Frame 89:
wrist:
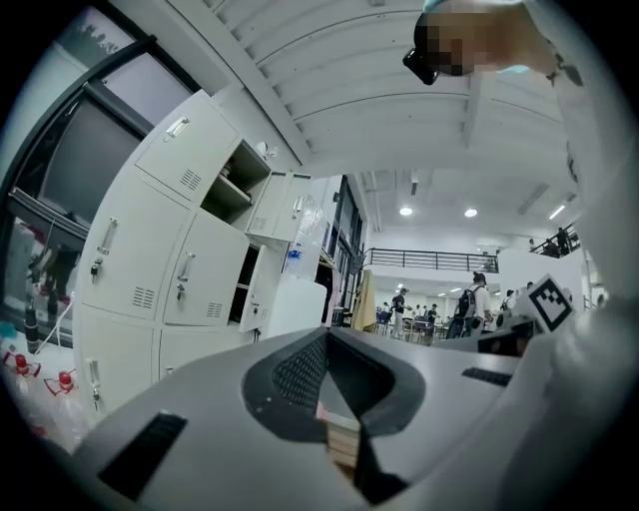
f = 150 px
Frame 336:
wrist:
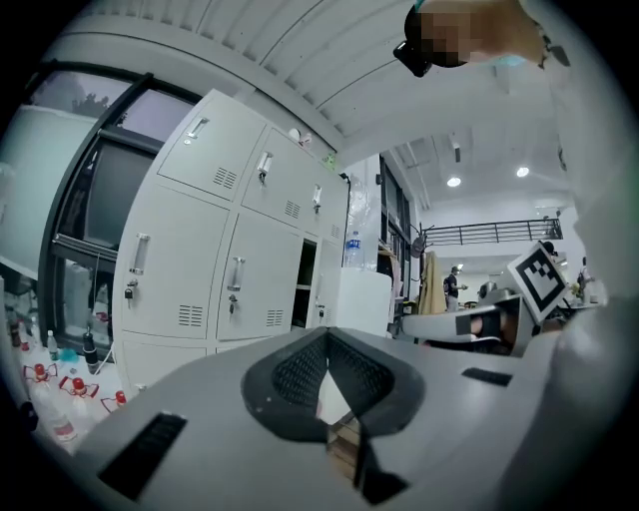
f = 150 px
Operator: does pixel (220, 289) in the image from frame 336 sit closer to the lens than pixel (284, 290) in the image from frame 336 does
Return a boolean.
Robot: True
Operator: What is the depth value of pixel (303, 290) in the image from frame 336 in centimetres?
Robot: 76.0 cm.
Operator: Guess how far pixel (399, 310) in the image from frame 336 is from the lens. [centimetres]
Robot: 288.4 cm.
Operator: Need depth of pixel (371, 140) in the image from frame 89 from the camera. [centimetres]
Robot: 140.5 cm.
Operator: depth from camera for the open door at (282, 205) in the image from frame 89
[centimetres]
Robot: 74.5 cm.
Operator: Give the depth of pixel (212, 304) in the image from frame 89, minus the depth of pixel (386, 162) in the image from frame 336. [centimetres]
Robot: -334.6 cm.
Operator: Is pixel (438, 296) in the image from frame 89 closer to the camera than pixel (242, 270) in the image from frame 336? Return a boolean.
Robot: False
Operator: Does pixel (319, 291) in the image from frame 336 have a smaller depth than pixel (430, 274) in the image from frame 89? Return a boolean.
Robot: True
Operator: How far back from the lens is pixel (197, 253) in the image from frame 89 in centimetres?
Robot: 48.5 cm.
